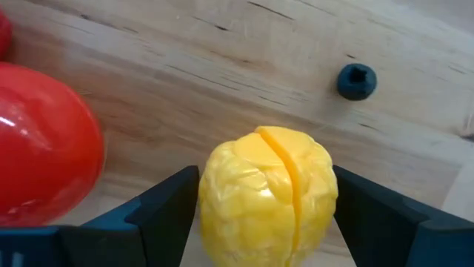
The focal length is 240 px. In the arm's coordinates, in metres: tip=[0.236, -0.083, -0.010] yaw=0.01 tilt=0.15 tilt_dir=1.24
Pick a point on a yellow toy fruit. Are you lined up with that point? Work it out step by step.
Yellow toy fruit: pixel (268, 192)
Spot straight below the gripper: (264, 175)
Gap right in the image ≈ -0.004 m
Gap up in the image ≈ 0.007 m (measured parallel to the ground, though from here the point appears below the landing spot)
Image right, in the arm's axes = (cos(yaw), sin(yaw)) = (cos(0.01), sin(0.01)) = (1.000, 0.010)
Image up, in the arm's axes = (-sin(yaw), cos(yaw)) = (-0.010, 1.000)
Move = gap right · image right + gap up · image up = -0.004 · (1.000, 0.010) + 0.007 · (-0.010, 1.000) = (-0.004, 0.007) m
New position = tip + move = (0.236, -0.083) + (-0.004, 0.007) = (0.232, -0.076) m
Length of the move = √((-0.004)² + 0.007²) = 0.008 m
Lined up (within 0.02 m)? 0.008 < 0.02, so yes
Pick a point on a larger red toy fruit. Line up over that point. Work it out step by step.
Larger red toy fruit: pixel (41, 141)
Spot straight below the gripper: (264, 175)
Gap right in the image ≈ -0.067 m
Gap up in the image ≈ 0.026 m
Image right, in the arm's axes = (cos(yaw), sin(yaw)) = (cos(0.01), sin(0.01)) = (1.000, 0.010)
Image up, in the arm's axes = (-sin(yaw), cos(yaw)) = (-0.010, 1.000)
Move = gap right · image right + gap up · image up = -0.067 · (1.000, 0.010) + 0.026 · (-0.010, 1.000) = (-0.067, 0.025) m
New position = tip + move = (0.236, -0.083) + (-0.067, 0.025) = (0.169, -0.058) m
Length of the move = √((-0.067)² + 0.025²) = 0.072 m
Lined up to begin with (within 0.02 m)? 0.072 ≥ 0.02, so no
